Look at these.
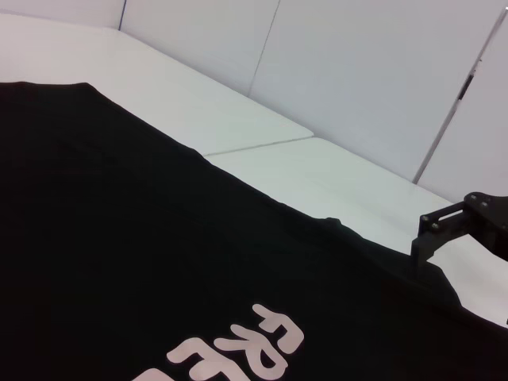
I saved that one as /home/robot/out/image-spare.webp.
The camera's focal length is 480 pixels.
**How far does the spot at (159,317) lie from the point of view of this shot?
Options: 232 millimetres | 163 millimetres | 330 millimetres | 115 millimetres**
330 millimetres

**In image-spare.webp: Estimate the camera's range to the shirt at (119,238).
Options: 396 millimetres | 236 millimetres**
396 millimetres

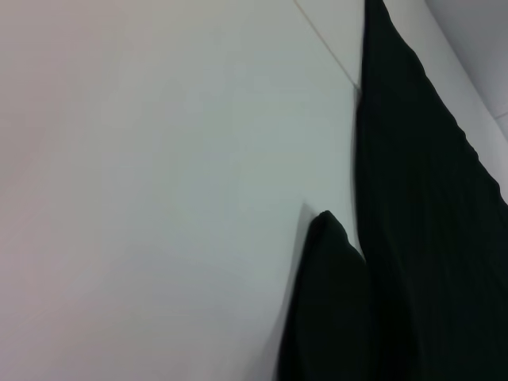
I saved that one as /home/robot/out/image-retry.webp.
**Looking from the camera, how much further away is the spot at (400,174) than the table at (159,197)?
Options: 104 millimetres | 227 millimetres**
227 millimetres

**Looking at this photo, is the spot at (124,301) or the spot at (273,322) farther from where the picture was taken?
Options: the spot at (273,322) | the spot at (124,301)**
the spot at (273,322)

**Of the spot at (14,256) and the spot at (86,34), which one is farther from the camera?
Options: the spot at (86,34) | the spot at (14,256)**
the spot at (86,34)

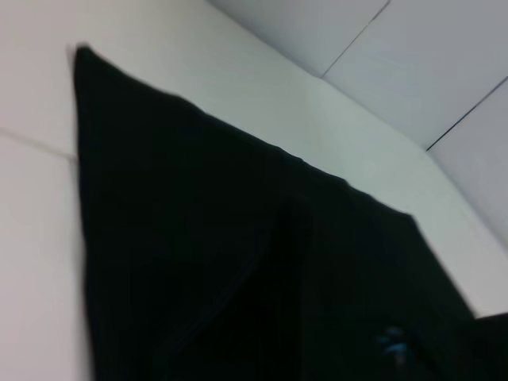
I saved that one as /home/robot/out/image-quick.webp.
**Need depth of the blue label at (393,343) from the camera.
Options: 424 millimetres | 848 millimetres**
424 millimetres

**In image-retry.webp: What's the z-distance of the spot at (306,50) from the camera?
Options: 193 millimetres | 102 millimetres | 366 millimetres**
366 millimetres

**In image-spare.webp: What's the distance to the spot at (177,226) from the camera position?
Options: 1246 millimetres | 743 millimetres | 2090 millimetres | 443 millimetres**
443 millimetres

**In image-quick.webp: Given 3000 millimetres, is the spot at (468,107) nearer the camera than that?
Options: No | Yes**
Yes

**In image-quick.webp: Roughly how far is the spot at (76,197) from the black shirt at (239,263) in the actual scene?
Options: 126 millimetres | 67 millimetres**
126 millimetres

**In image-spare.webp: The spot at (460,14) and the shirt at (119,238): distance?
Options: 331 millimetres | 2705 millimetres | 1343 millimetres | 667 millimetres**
667 millimetres

